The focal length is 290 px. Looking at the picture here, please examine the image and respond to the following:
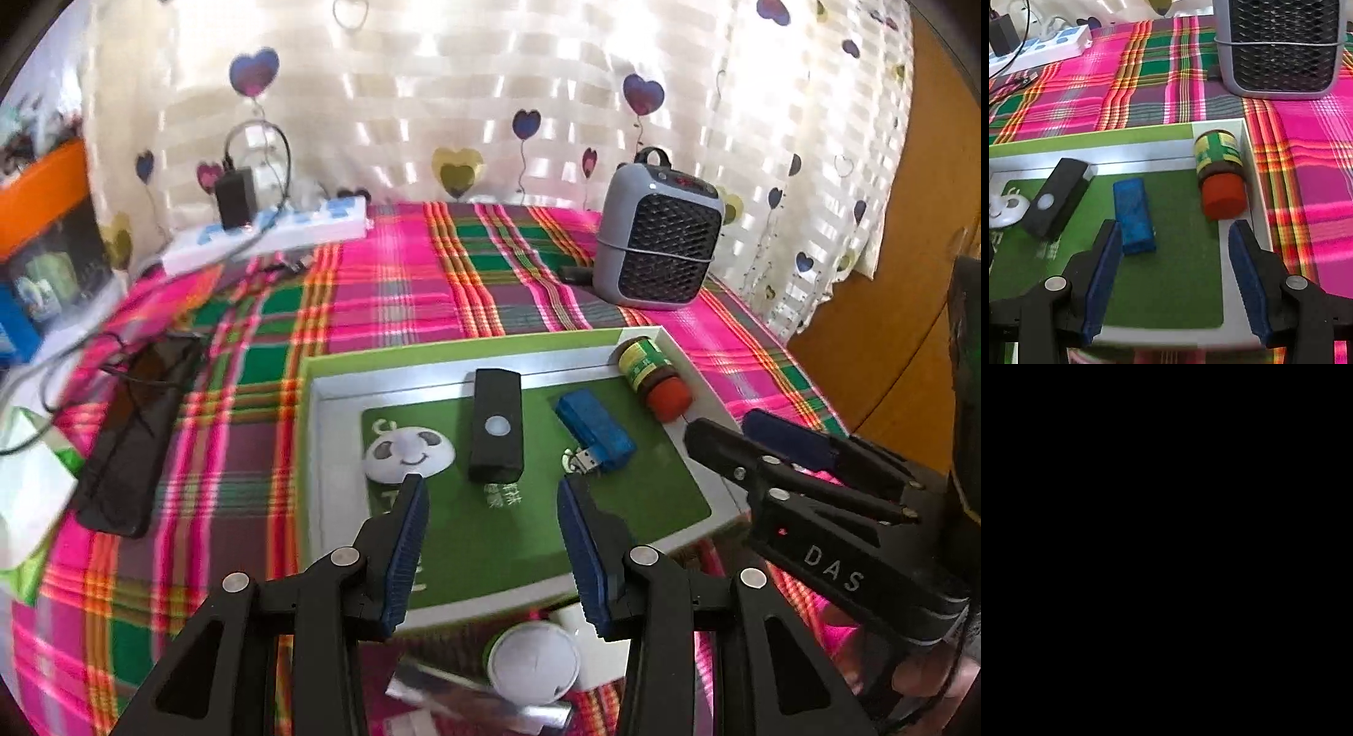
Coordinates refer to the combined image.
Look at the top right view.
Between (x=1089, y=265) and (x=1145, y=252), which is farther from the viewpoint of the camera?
(x=1145, y=252)

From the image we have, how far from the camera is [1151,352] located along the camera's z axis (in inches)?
5.57

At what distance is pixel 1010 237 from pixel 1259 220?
18.2cm

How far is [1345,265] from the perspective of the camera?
152 mm

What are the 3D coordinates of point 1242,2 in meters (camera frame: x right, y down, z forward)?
(0.056, -0.137, 0.188)

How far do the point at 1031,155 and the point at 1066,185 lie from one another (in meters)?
0.062

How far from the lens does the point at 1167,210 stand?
19.9 cm

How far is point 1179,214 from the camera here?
0.196m

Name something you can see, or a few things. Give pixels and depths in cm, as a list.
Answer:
- white panda-face disc [1005, 208]: 19.3 cm
- blue USB stick [1134, 210]: 18.4 cm
- shallow green-rimmed box tray [1100, 135]: 21.2 cm
- grey fan heater [1279, 26]: 19.7 cm
- red cap [1224, 198]: 16.9 cm
- charger [1002, 35]: 37.7 cm

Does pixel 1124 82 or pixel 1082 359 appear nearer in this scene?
pixel 1082 359

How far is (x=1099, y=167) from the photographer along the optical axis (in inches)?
9.13

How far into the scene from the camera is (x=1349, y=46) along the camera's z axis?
31.9cm

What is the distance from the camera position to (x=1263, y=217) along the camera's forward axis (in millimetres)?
150

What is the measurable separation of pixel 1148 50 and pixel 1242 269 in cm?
34.6

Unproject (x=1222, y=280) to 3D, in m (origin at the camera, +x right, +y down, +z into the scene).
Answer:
(0.030, 0.058, 0.163)

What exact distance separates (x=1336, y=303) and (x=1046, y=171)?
0.236 m

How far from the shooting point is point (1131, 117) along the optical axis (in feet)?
0.899

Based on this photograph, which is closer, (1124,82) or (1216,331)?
(1216,331)
